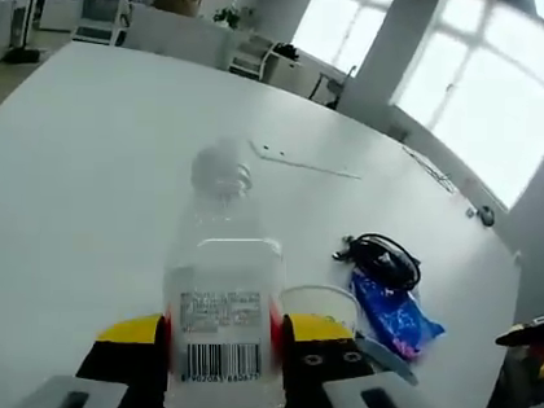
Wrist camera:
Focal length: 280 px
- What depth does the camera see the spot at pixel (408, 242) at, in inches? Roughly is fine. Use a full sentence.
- The camera is separated from the spot at pixel (408, 242) by 19 in.
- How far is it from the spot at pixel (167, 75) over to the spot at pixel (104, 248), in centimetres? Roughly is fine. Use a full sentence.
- The estimated distance from the spot at pixel (104, 248) to the spot at pixel (167, 75) is 57 cm.
